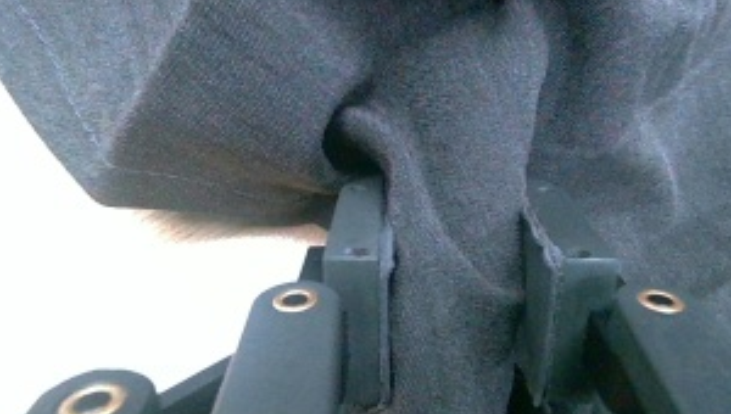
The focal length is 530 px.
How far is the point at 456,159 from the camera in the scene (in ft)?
0.309

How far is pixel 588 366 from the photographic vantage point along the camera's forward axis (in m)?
0.078

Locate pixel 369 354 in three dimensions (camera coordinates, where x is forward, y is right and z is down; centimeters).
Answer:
(8.3, 0.1, 2.3)

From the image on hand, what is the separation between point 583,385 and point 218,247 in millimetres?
72

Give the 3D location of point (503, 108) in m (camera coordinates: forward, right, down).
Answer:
(0.094, 0.025, -0.018)

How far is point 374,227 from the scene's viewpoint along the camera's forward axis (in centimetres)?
8.8

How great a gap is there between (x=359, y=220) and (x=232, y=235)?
0.102 ft

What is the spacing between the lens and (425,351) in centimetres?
8.8

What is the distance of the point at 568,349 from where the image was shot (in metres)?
0.079

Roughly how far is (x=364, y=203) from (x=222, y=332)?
4.1 cm

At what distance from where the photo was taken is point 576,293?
0.252 feet

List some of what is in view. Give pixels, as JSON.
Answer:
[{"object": "dark grey garment", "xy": [656, 96]}]

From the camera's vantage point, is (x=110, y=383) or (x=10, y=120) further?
(x=10, y=120)

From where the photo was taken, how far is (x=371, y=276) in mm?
80

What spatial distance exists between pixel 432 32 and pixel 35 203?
8.9cm

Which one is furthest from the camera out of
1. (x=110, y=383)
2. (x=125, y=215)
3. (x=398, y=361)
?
(x=125, y=215)

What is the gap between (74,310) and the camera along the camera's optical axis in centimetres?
11.5

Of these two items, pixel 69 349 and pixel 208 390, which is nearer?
pixel 208 390
